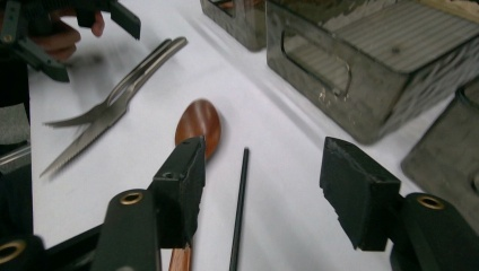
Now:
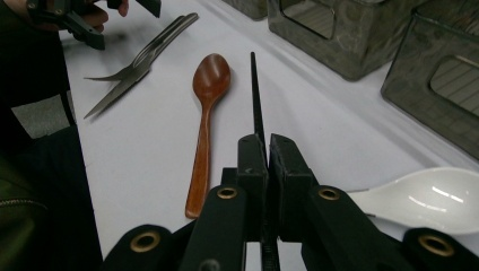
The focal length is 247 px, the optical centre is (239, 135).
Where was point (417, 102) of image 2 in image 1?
[452, 192]
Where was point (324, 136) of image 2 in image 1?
[334, 224]
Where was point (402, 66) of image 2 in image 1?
[436, 148]
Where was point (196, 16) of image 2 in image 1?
[184, 41]
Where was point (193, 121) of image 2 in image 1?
hidden
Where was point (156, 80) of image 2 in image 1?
[133, 125]
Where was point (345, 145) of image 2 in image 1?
hidden
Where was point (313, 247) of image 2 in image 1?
on the gripper
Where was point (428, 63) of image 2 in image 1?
[476, 156]
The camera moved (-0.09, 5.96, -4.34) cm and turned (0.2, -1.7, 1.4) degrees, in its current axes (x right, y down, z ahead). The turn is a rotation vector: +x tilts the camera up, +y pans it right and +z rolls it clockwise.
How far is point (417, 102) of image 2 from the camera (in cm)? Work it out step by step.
Match in image 1: (452, 192)
Lens distortion: small
With the camera's turn undone = (452, 192) rotated by (-0.2, 1.7, -1.4) degrees = (467, 189)
Disparity in y = 189 - 102 = 87 px
Pixels from centre = 189 - 135 = 54 px
Depth = (focal length * move down - pixels from centre * move ahead) / disparity = (247 * 5.96 - 54 * (-4.34)) / 87 = (1472.12 - (-234.36)) / 87 = 1706.48 / 87 = 19.6 cm
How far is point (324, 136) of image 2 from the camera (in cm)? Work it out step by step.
Match in image 1: (334, 224)
Lens distortion: small
With the camera's turn undone = (334, 224) rotated by (-0.2, 1.7, -1.4) degrees = (345, 224)
Disparity in y = 224 - 136 = 88 px
Pixels from centre = 224 - 135 = 89 px
Depth = (focal length * move down - pixels from centre * move ahead) / disparity = (247 * 5.96 - 89 * (-4.34)) / 88 = (1472.12 - (-386.26)) / 88 = 1858.38 / 88 = 21.1 cm
